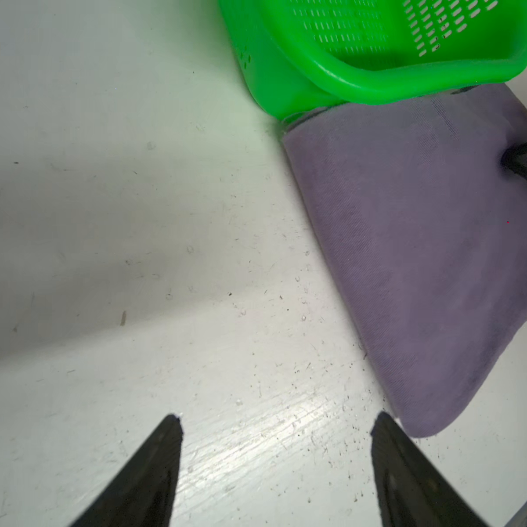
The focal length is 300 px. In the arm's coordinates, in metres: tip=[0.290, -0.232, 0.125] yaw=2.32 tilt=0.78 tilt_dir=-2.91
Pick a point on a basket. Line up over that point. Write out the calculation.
Basket: pixel (425, 87)
Spot straight below the gripper: (201, 370)
Error right in the picture: about 0.103 m
Error up in the picture: about 0.158 m
Picture right, in the arm's axes = (cos(yaw), sin(yaw)) = (cos(2.32), sin(2.32)) = (-0.681, 0.732)
Picture up, in the arm's axes = (-sin(yaw), cos(yaw)) = (-0.732, -0.681)
Move = error right * picture right + error up * picture up = 0.103 * (-0.681, 0.732) + 0.158 * (-0.732, -0.681) = (-0.186, -0.032) m
Goal = tip + move = (0.290, -0.232) + (-0.186, -0.032) = (0.104, -0.264) m
Distance to move = sqrt((-0.186)^2 + (-0.032)^2) = 0.189 m
Lined up to begin with (within 0.02 m)? 0.189 >= 0.02, so no
